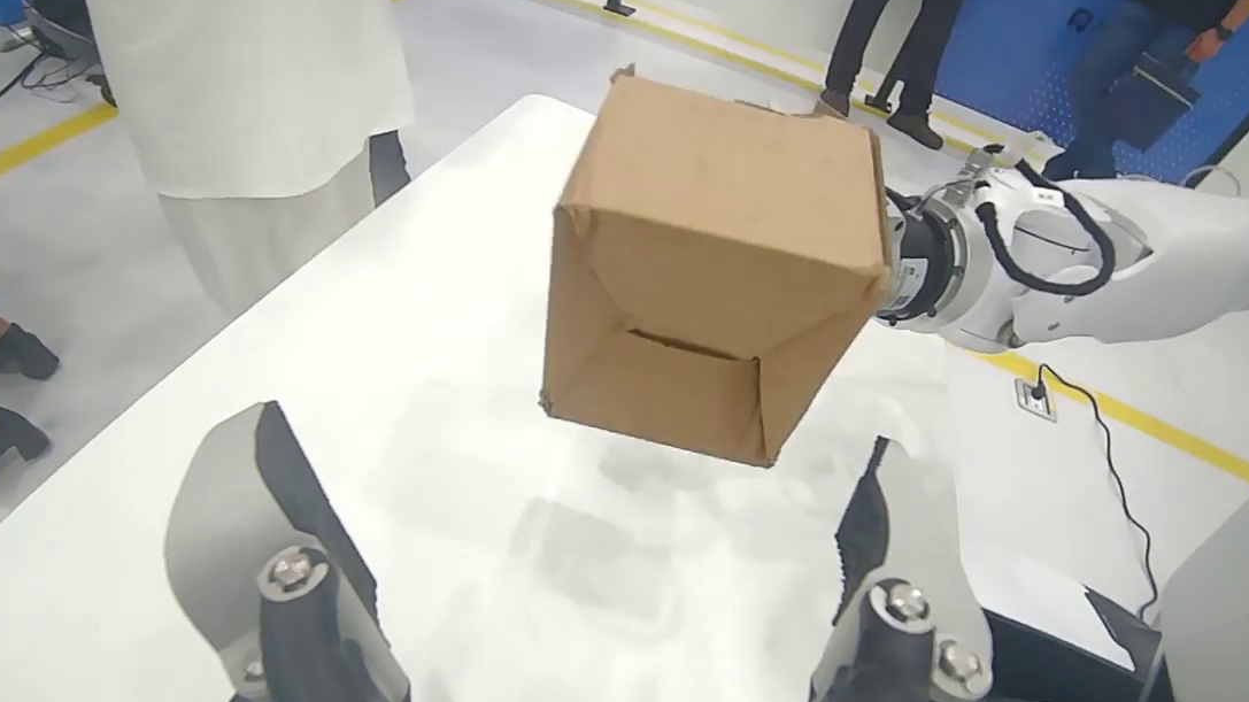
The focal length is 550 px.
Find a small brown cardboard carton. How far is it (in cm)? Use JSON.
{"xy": [718, 240], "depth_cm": 12.0}
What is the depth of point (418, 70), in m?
2.032
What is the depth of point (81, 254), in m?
1.200
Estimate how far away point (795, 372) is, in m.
0.147
